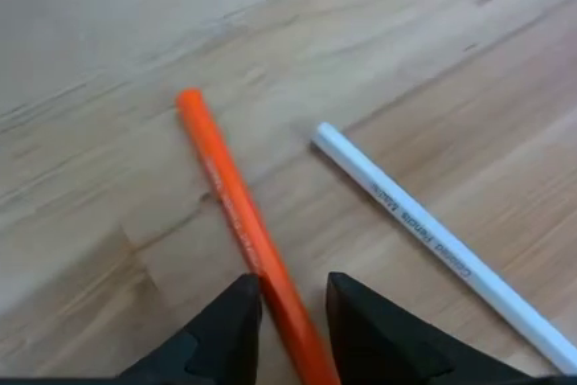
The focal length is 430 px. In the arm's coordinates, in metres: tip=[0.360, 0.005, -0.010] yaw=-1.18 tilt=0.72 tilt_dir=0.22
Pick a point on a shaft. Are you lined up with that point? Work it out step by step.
Shaft: at (278, 294)
Spot straight below the gripper: (288, 292)
Gap right in the picture ≈ -0.002 m
Gap up in the picture ≈ 0.000 m
Picture right, in the arm's axes = (cos(yaw), sin(yaw)) = (cos(-1.18), sin(-1.18)) = (0.381, -0.925)
Picture up, in the arm's axes = (-sin(yaw), cos(yaw)) = (0.925, 0.381)
Move = gap right × picture right + gap up × picture up = -0.002 × (0.381, -0.925) + 0.000 × (0.925, 0.381) = (-0.001, 0.002) m
Goal = tip + move = (0.360, 0.005) + (-0.001, 0.002) = (0.359, 0.007) m
Length of the move = √((-0.001)² + 0.002²) = 0.002 m
Lined up (within 0.02 m)? 0.002 < 0.02, so yes
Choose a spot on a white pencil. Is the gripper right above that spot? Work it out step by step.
White pencil: at (442, 248)
Spot straight below the gripper: (288, 292)
Gap right in the picture ≈ 0.044 m
Gap up in the picture ≈ 0.013 m
Picture right, in the arm's axes = (cos(yaw), sin(yaw)) = (cos(-1.18), sin(-1.18)) = (0.381, -0.925)
Picture up, in the arm's axes = (-sin(yaw), cos(yaw)) = (0.925, 0.381)
Move = gap right × picture right + gap up × picture up = 0.044 × (0.381, -0.925) + 0.013 × (0.925, 0.381) = (0.029, -0.036) m
Goal = tip + move = (0.360, 0.005) + (0.029, -0.036) = (0.389, -0.031) m
Length of the move = √(0.029² + (-0.036)²) = 0.046 m
Lined up (within 0.02 m)? 0.046 ≥ 0.02, so no
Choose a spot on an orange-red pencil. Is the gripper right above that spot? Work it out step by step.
Orange-red pencil: at (234, 200)
Spot straight below the gripper: (288, 292)
Gap right in the picture ≈ -0.013 m
Gap up in the picture ≈ 0.025 m
Picture right, in the arm's axes = (cos(yaw), sin(yaw)) = (cos(-1.18), sin(-1.18)) = (0.381, -0.925)
Picture up, in the arm's axes = (-sin(yaw), cos(yaw)) = (0.925, 0.381)
Move = gap right × picture right + gap up × picture up = -0.013 × (0.381, -0.925) + 0.025 × (0.925, 0.381) = (0.018, 0.022) m
Goal = tip + move = (0.360, 0.005) + (0.018, 0.022) = (0.378, 0.027) m
Length of the move = √(0.018² + 0.022²) = 0.028 m
Lined up (within 0.02 m)? 0.028 ≥ 0.02, so no
